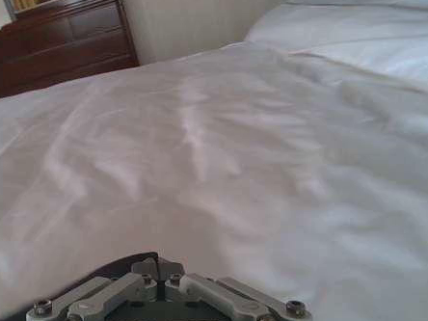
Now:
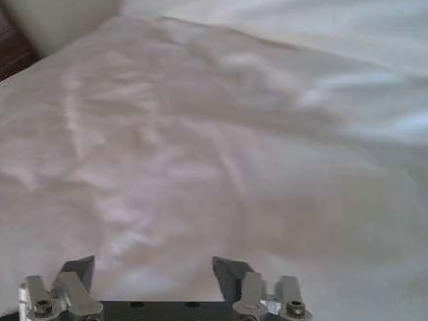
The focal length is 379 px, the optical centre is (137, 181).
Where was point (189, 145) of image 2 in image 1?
[372, 212]
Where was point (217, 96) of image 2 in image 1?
[405, 161]
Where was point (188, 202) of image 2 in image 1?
[376, 295]
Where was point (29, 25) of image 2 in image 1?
[136, 31]
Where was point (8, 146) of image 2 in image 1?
[108, 139]
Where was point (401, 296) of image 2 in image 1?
out of view
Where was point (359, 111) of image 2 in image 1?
out of view
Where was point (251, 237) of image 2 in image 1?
out of view
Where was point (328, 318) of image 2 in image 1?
out of view
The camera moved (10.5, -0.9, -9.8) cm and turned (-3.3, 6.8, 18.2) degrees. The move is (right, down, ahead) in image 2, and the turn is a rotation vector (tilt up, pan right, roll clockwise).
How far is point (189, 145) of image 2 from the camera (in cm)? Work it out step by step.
In image 1: (372, 212)
Lens distortion: small
With the camera's turn undone = (372, 212) rotated by (3.3, -6.8, -18.2) degrees = (310, 126)
Shift in x = 310 - 189 = 121 px
Pixels from centre = 310 - 137 = 173 px
Depth = (focal length × move right - pixels from centre × move ahead) / shift = (379 × 10.5 - 173 × (-9.8)) / 121 = (3979.5 - (-1695.4)) / 121 = 5674.9 / 121 = 46.9 cm
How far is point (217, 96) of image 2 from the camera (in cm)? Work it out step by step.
In image 1: (405, 161)
Lens distortion: small
With the camera's turn undone = (405, 161) rotated by (3.3, -6.8, -18.2) degrees = (324, 70)
Shift in x = 324 - 217 = 107 px
Pixels from centre = 324 - 137 = 187 px
Depth = (focal length × move right - pixels from centre × move ahead) / shift = (379 × 10.5 - 187 × (-9.8)) / 107 = (3979.5 - (-1832.6)) / 107 = 5812.1 / 107 = 54.3 cm
